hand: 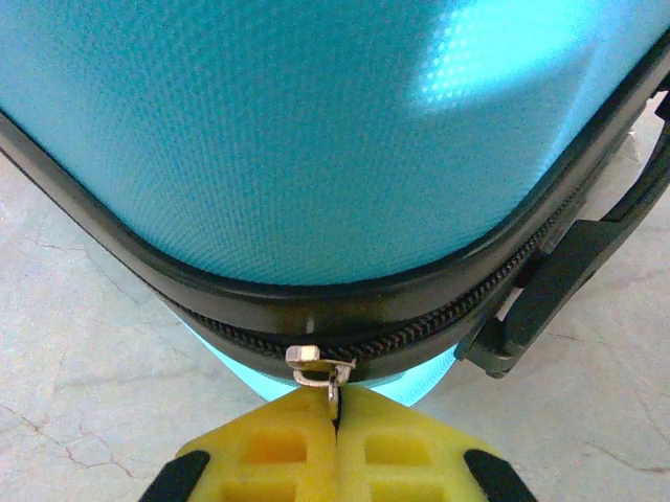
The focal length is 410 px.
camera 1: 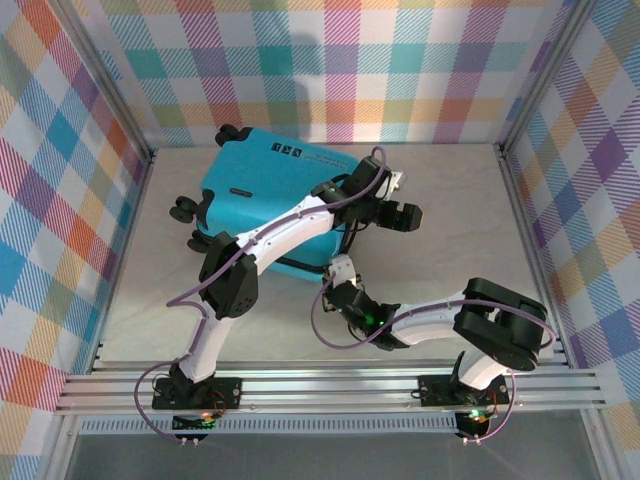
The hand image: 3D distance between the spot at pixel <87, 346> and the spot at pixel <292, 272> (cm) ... 18
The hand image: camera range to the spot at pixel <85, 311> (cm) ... 21
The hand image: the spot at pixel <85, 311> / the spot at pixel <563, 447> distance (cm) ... 23
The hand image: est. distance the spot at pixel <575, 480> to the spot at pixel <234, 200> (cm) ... 16
